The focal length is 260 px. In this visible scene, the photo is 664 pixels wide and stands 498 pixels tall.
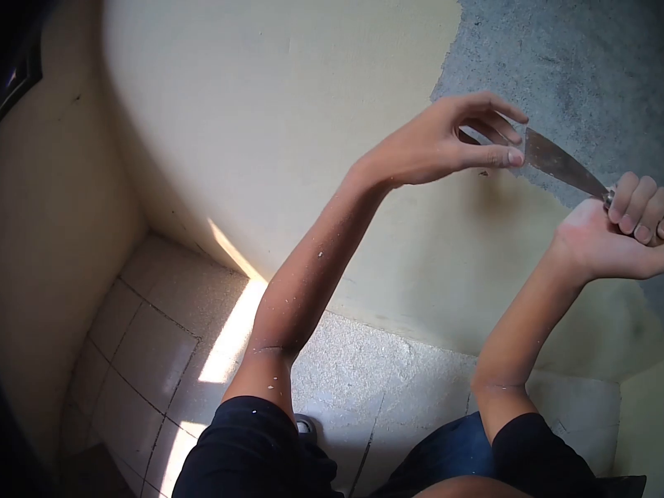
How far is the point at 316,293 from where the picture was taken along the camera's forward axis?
0.900 ft

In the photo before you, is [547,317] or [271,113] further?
[271,113]

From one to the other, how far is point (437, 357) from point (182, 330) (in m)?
0.888

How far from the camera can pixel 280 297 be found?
27.4 cm

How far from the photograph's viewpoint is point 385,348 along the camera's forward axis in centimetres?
78.9

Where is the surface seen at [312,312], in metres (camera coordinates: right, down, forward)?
(-0.023, 0.072, 0.287)

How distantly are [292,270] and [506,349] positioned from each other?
27.0 centimetres

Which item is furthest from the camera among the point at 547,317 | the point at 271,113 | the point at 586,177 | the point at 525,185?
the point at 271,113

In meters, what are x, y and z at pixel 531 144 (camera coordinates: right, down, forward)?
(0.173, -0.095, 0.161)

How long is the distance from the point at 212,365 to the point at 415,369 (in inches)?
25.96

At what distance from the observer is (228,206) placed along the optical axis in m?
0.647

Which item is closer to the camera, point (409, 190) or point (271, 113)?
point (409, 190)

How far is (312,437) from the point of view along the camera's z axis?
0.565 m

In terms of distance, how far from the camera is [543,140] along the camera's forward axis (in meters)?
0.145

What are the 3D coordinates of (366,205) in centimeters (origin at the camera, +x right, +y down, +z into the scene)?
(3.1, -4.0, 23.3)

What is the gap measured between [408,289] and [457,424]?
351 millimetres

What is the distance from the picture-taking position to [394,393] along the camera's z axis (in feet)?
2.294

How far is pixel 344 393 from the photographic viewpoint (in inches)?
27.29

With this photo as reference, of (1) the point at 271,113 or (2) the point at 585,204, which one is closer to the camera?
(2) the point at 585,204

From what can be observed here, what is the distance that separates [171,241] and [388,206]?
897 millimetres

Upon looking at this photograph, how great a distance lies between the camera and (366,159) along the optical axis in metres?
0.217

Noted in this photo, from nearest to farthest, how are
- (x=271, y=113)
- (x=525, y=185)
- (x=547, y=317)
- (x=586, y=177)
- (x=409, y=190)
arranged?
(x=586, y=177) → (x=547, y=317) → (x=525, y=185) → (x=409, y=190) → (x=271, y=113)

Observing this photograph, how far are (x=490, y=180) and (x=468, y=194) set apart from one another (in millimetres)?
47
